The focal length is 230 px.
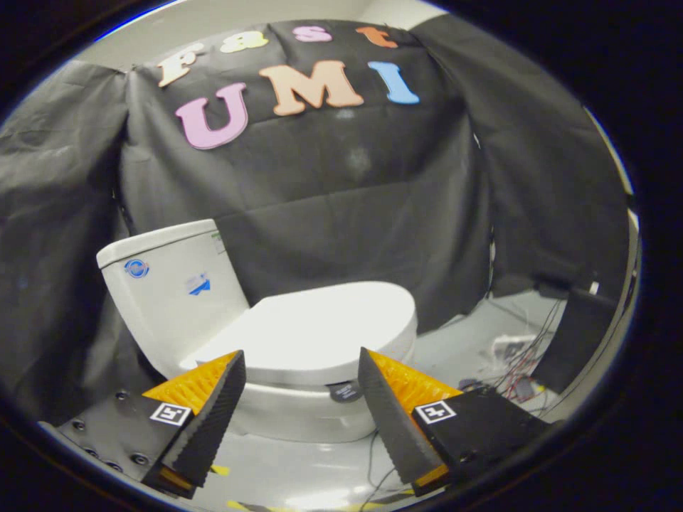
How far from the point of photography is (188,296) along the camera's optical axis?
17.47 inches

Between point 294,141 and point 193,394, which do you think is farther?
point 294,141

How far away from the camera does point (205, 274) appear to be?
0.518m

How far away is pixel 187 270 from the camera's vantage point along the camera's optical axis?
45.9 cm

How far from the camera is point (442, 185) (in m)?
0.875

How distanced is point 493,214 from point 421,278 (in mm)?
535

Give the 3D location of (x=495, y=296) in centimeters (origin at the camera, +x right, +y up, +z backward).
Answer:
(84.3, -23.4, -104.0)

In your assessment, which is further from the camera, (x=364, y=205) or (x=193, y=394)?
(x=364, y=205)

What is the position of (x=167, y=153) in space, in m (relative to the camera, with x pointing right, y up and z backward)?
(-0.646, 0.473, -0.629)

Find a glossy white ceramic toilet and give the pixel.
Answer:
[301, 419]

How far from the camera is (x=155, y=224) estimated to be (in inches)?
26.18

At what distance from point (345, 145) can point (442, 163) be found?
0.426 meters

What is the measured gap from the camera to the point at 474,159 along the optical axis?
867 millimetres

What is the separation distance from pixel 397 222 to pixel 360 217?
15.0 centimetres

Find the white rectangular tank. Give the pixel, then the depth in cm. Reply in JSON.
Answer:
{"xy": [169, 292], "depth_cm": 39.3}

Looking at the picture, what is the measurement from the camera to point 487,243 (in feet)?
3.142

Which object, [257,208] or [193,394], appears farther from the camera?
[257,208]

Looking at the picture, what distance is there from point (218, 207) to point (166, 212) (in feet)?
0.713

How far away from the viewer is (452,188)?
2.882ft
